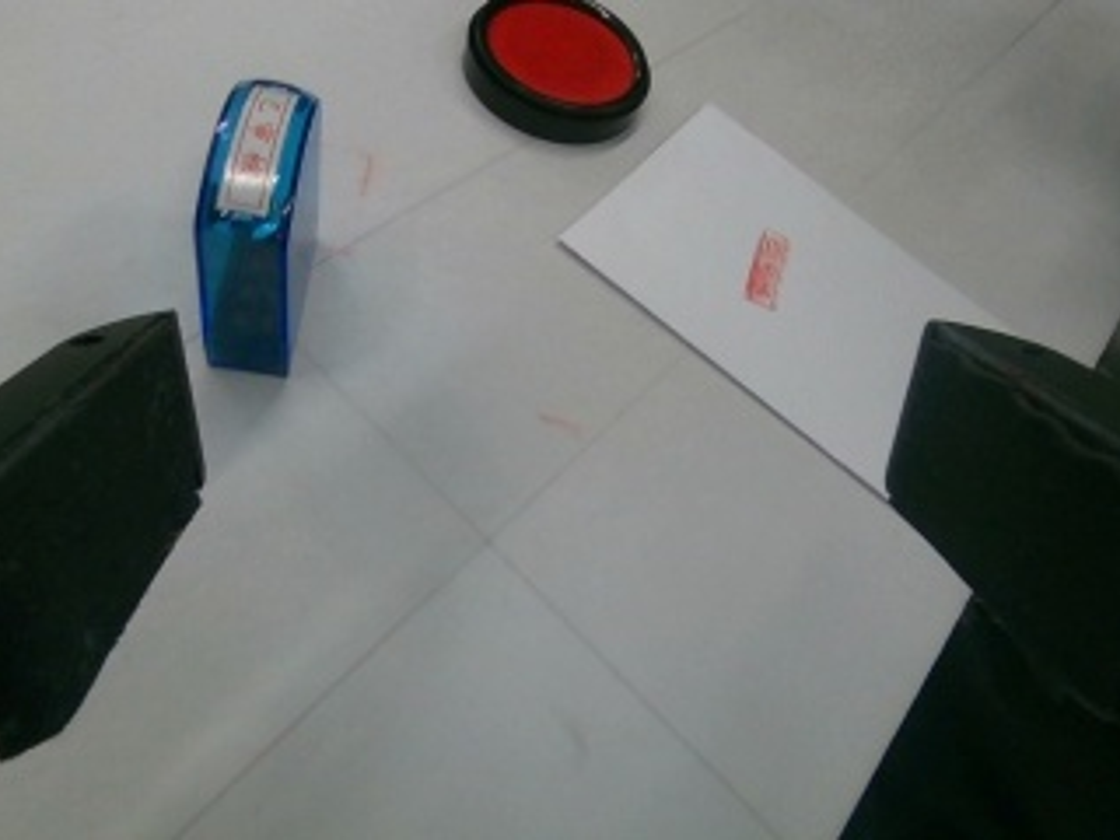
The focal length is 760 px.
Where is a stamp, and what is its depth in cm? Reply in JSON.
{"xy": [253, 229], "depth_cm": 16.2}
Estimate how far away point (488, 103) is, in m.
0.265
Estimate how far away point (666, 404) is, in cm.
22.4
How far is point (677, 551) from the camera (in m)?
0.202
